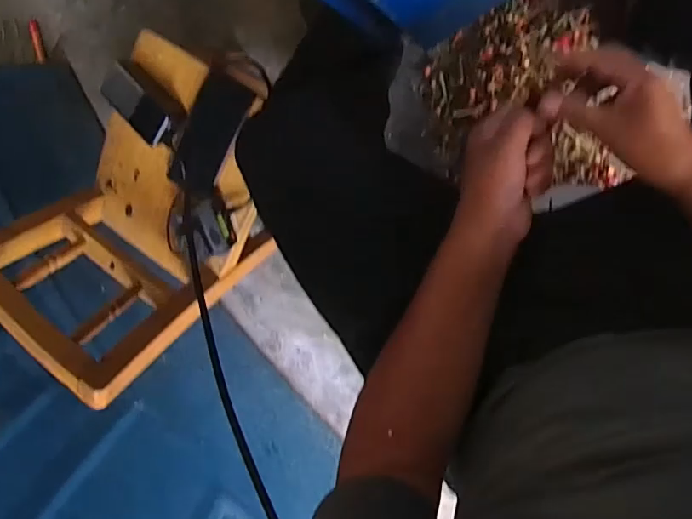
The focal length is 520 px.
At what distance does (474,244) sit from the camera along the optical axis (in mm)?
391

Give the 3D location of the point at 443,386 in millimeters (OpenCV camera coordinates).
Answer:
(73, 100, 399)

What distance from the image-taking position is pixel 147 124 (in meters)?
0.629

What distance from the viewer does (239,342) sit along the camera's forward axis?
1.083 m

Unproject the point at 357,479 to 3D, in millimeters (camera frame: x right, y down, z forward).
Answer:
(0, 177, 402)

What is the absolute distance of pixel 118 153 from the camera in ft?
2.360

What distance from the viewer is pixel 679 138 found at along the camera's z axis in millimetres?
312

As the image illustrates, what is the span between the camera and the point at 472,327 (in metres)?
0.403

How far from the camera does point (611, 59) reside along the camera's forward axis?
1.107ft

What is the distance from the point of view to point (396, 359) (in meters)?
0.414

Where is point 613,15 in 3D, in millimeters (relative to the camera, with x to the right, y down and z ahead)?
(408, -401, 695)

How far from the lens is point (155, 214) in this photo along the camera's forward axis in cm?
73.8
